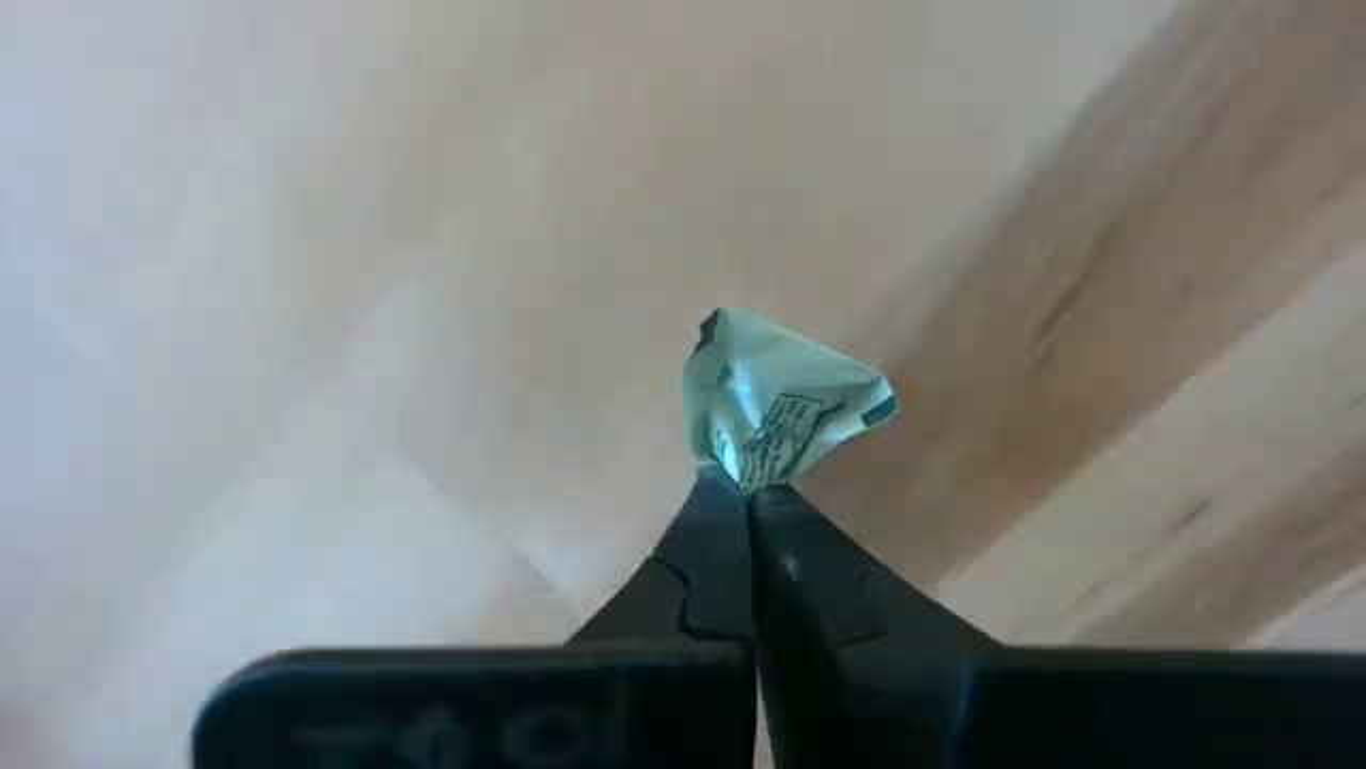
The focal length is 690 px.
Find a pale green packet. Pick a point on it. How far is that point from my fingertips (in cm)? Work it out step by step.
Where the fingertips would meet: at (752, 512), depth ≈ 11.0 cm
Pale green packet: at (784, 396), depth ≈ 10.3 cm
Ahead = object depth - fingertip depth = 10.3 - 11.0 = -0.7 cm
Right of the fingertips ≈ 0.4 cm
Down from the fingertips ≈ -1.8 cm
Distance = sqrt(ahead^2 + right^2 + down^2) = sqrt((-0.7)^2 + 0.4^2 + (-1.8)^2) = 2.0 cm
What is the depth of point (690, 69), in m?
0.103
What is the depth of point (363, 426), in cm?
12.5
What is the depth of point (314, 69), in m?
0.109
